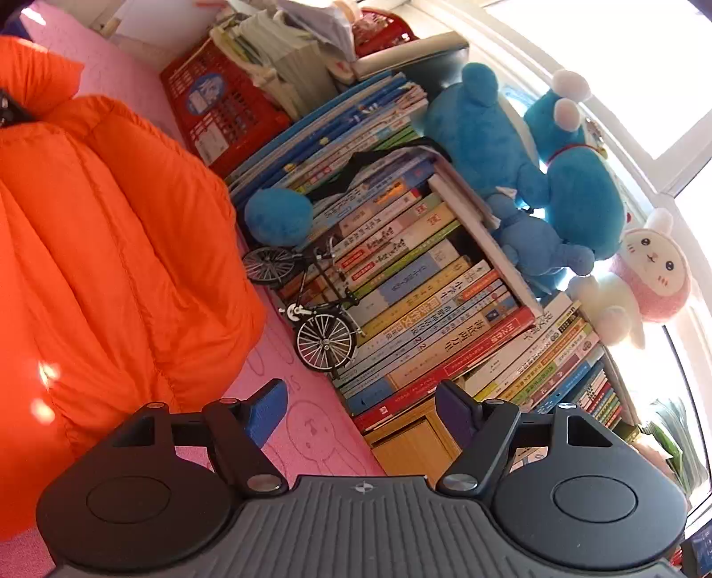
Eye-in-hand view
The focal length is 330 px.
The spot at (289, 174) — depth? About 37.6 centimeters
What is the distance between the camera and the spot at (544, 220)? About 36.5 centimeters
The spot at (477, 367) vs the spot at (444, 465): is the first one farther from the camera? Yes
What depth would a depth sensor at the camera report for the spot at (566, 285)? About 36.8 centimeters
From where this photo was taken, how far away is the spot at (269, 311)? About 34.9 centimeters
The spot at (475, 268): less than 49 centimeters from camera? Yes
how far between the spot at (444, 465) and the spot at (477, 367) About 12.8 centimeters
